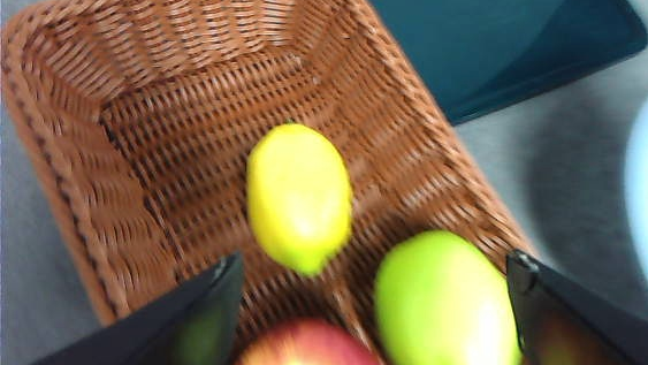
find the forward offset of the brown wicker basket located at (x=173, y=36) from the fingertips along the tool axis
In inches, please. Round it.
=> about 8 in
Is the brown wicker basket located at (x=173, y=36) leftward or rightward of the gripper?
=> left
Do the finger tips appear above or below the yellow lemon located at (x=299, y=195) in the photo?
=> below
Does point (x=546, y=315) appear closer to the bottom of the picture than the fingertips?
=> yes
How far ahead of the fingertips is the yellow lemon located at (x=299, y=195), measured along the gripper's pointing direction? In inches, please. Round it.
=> about 5 in
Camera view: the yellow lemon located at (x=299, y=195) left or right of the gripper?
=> left
